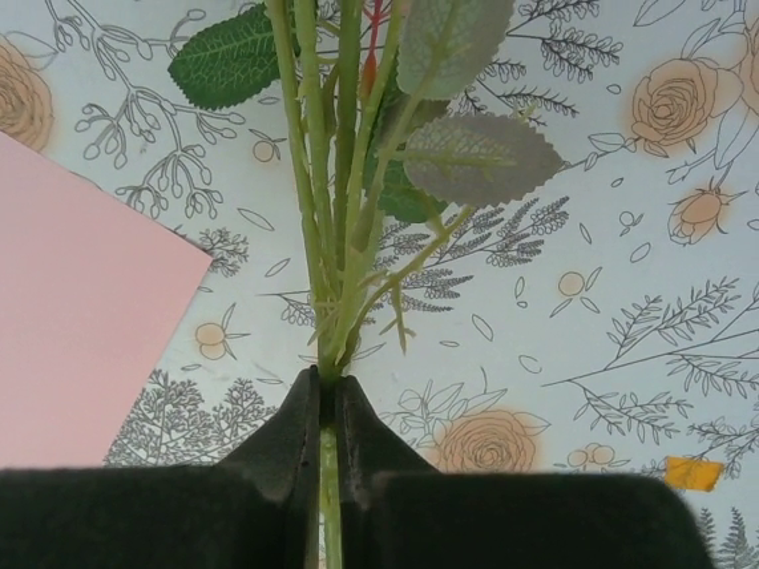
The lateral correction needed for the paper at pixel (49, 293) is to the left.
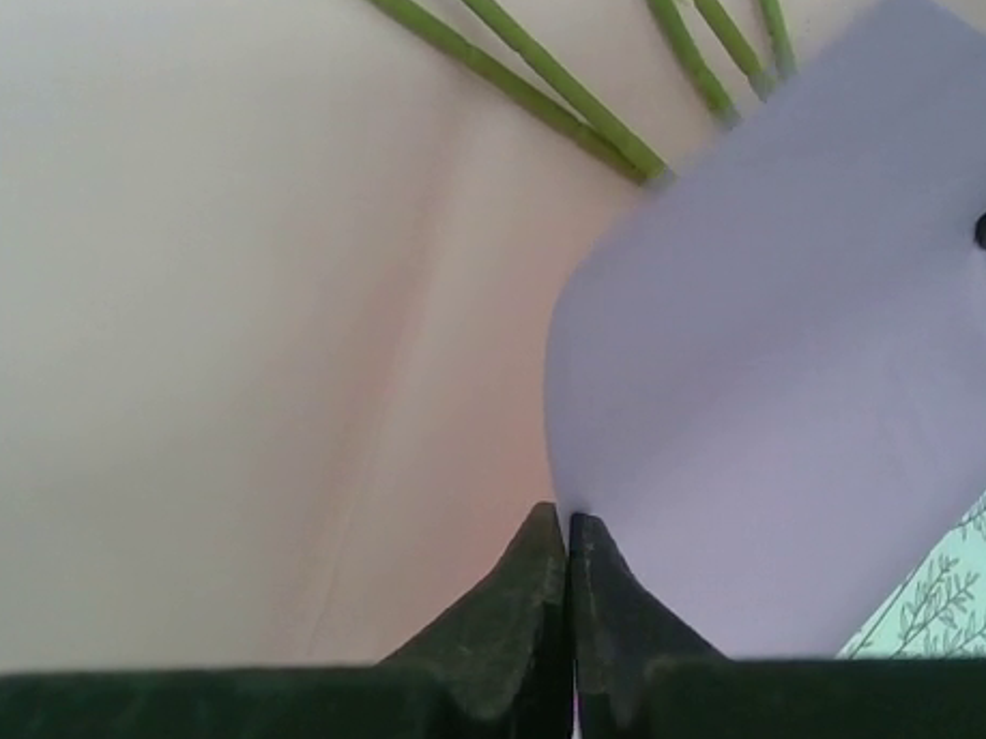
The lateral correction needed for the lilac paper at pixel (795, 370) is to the right.
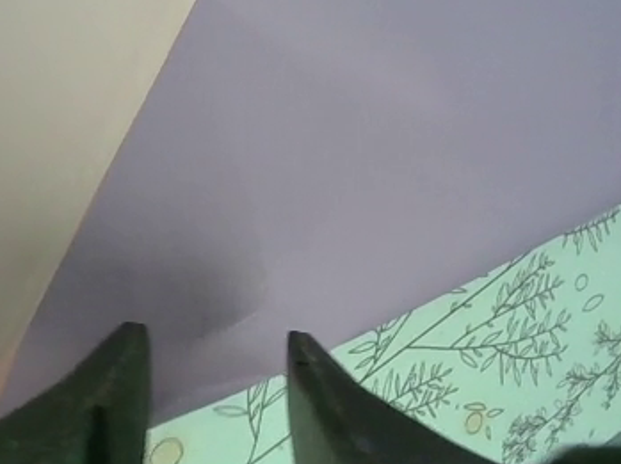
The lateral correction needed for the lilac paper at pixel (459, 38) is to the right.
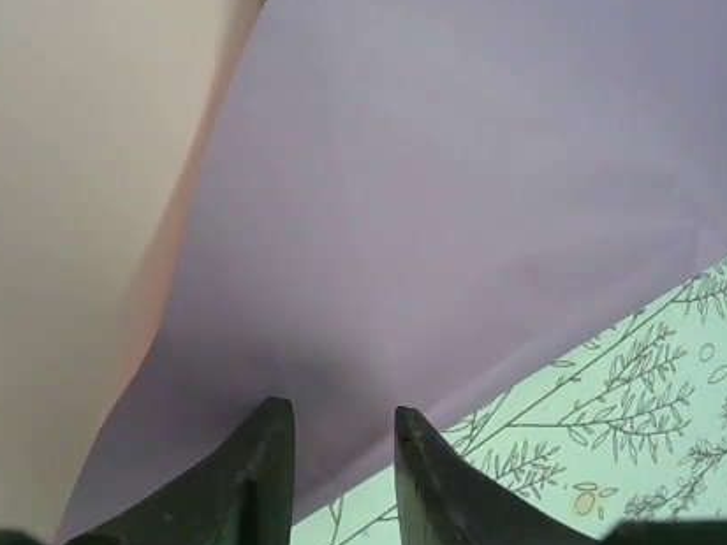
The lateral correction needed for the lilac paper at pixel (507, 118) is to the right.
